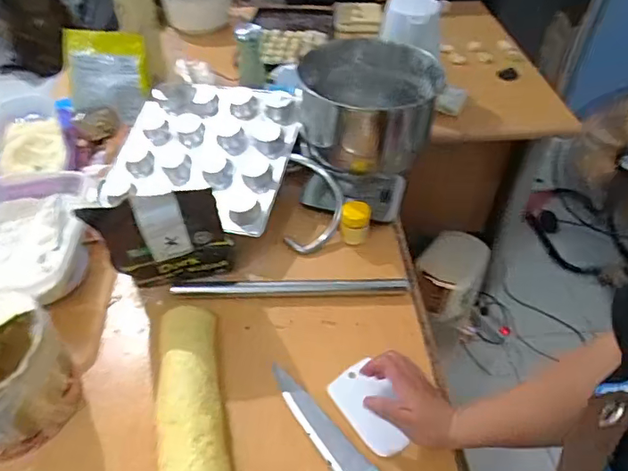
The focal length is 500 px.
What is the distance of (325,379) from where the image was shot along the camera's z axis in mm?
691

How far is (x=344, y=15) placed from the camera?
143.6cm

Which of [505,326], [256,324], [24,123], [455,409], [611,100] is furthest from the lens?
[611,100]

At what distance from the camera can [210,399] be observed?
61.3 cm

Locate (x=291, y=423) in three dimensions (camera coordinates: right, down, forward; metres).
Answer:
(-0.029, 0.234, 0.630)

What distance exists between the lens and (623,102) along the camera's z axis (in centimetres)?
168.1

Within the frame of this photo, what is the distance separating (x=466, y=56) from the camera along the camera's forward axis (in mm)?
1316

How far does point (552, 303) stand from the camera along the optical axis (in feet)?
5.363

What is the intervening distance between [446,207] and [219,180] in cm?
79.1

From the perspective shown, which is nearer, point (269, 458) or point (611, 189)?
point (269, 458)

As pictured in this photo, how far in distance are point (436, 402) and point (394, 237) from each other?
33.4 cm

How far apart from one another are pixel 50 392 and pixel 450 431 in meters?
0.465

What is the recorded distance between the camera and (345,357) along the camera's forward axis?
2.339ft

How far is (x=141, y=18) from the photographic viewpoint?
2.935 ft

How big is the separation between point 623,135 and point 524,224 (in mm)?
440

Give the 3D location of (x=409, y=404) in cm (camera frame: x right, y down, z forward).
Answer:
(11.1, 19.5, 58.4)

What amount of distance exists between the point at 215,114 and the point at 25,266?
15.65 inches

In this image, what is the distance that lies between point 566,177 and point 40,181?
1.754 m

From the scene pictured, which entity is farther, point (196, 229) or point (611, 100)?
point (611, 100)

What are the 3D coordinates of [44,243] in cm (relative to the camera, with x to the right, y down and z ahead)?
(-41.9, 1.3, 77.6)

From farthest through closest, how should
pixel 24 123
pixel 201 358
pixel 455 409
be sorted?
pixel 24 123 > pixel 201 358 > pixel 455 409

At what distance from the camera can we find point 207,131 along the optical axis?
0.890 metres
